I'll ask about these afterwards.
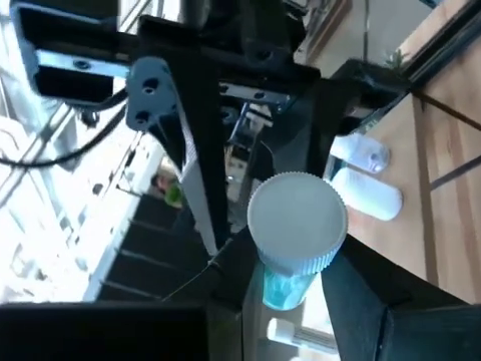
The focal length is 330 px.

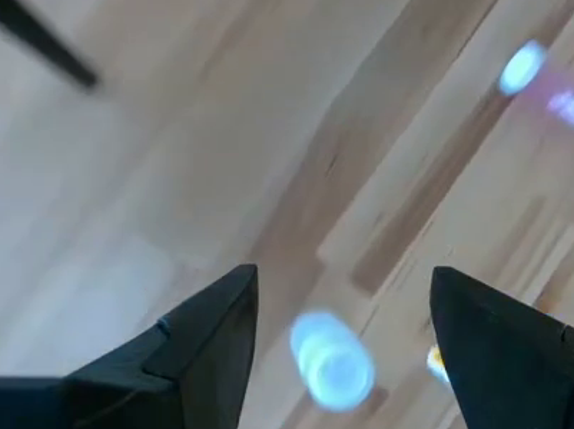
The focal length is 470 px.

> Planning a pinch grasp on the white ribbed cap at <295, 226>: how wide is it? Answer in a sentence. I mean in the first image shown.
The real-world width of the white ribbed cap at <295, 226> is close to 1.0 inches.
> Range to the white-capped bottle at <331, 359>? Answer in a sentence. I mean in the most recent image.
The white-capped bottle at <331, 359> sits 8.3 inches from the camera.
